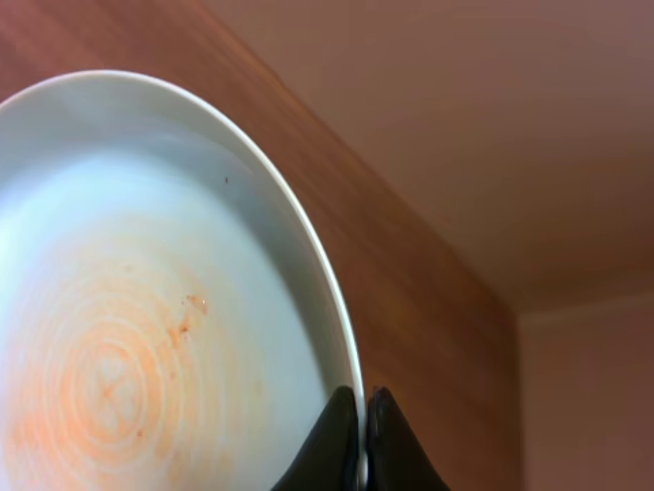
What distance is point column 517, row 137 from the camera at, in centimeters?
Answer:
Around 48.5 cm
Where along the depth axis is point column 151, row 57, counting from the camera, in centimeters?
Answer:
Around 38.0 cm
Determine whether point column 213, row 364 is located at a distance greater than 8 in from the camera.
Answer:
No
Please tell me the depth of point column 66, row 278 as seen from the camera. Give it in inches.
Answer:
Around 5.1 in
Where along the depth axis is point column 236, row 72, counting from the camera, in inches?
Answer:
Around 17.6 in
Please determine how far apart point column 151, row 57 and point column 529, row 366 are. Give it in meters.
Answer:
Around 0.694 m
